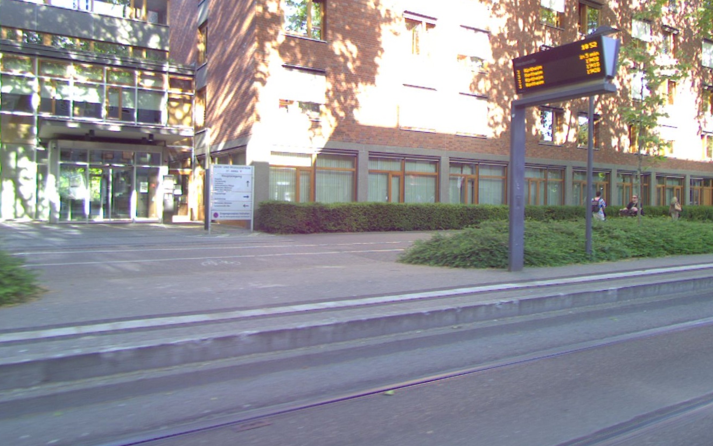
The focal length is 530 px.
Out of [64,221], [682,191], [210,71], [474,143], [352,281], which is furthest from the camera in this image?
[682,191]

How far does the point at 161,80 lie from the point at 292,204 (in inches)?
454

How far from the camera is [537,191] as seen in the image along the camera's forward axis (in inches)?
1135

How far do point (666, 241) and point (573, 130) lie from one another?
18.1 m

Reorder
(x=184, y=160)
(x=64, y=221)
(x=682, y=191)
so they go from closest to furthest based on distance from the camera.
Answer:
1. (x=64, y=221)
2. (x=184, y=160)
3. (x=682, y=191)

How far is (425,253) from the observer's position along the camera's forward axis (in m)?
11.3

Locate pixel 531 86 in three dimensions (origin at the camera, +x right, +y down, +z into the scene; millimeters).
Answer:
(2889, -2178, 8801)

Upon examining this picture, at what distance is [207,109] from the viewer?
23.6 m

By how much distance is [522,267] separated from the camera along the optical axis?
30.1 ft

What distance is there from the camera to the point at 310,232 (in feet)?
58.6

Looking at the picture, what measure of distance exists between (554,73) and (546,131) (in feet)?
71.6

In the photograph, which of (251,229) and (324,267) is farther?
(251,229)

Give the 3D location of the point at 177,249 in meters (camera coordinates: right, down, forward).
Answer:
(-4.33, 0.62, 12.63)

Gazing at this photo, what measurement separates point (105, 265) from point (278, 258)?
3.54 metres

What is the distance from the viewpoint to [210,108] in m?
23.2

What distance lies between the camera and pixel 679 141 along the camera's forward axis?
35673 mm

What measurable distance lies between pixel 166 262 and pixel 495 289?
6785 millimetres

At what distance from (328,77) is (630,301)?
15636mm

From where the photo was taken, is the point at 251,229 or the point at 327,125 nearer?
the point at 251,229

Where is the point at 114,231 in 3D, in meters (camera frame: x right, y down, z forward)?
(-7.69, 0.25, 16.56)

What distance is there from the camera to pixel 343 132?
21.4 meters

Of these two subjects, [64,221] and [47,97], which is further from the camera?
[47,97]

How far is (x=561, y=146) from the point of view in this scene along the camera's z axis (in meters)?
29.0
